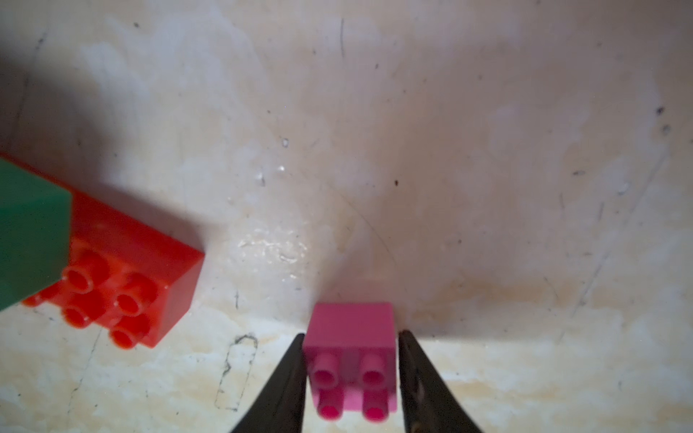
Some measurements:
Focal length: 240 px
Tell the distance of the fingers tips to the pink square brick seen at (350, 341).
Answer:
0.7 in
